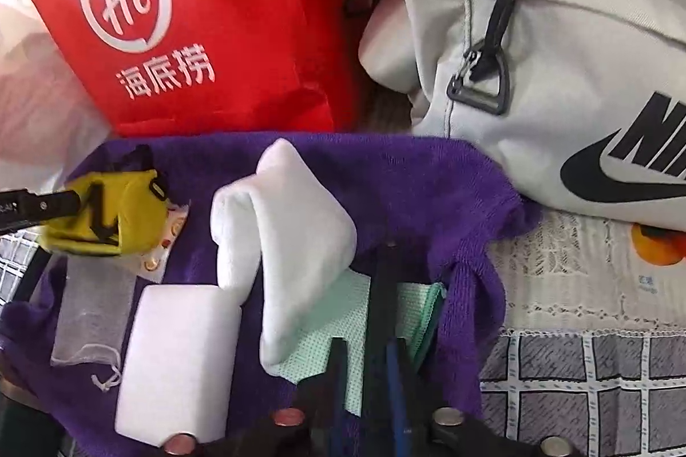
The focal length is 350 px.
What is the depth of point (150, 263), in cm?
20.6
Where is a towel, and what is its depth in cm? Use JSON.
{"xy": [279, 219], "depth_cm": 14.3}
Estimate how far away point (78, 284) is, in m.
0.203
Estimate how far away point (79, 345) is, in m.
0.177
